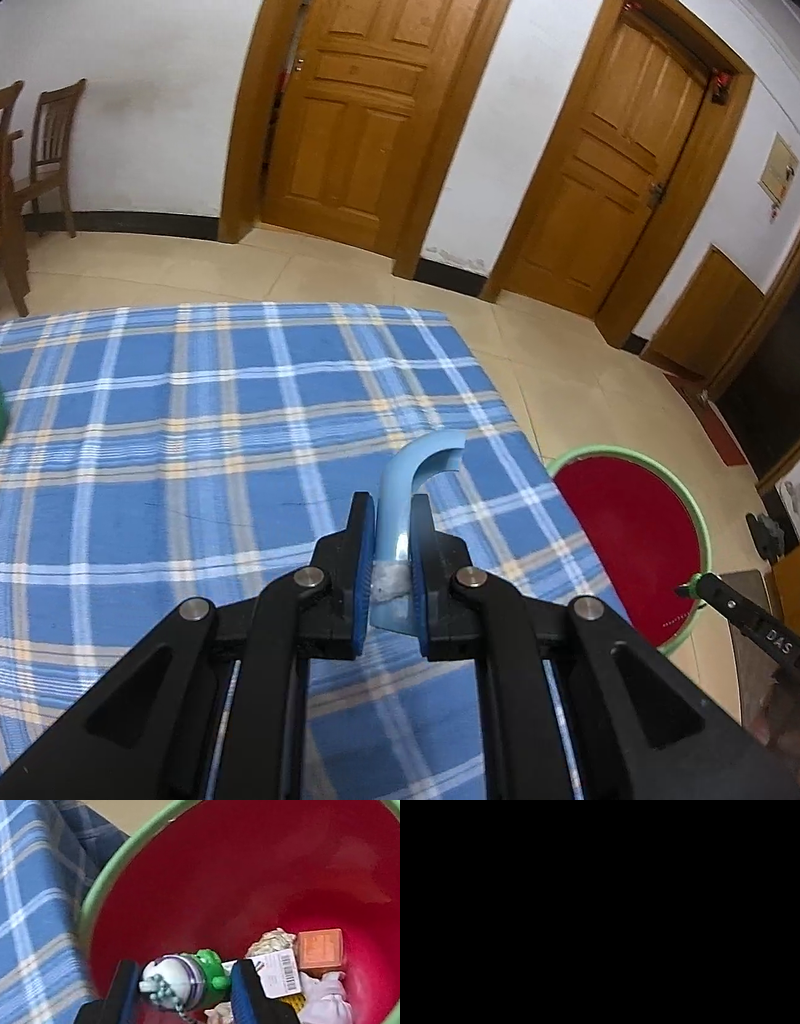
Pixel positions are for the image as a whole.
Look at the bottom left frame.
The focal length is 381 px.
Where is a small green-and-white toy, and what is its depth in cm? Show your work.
Position in the image: (184, 979)
Endpoints: (180, 953), (188, 1012)
Size in the image = √((188 − 180)² + (1012 − 953)²) = 60 px
True size ≈ 1.9 cm
Depth = focal length × true size / size in the image = 381 × 1.9 / 60 = 12.1 cm
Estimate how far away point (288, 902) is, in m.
0.403
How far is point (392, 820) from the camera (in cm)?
20.9
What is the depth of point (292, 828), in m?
0.315
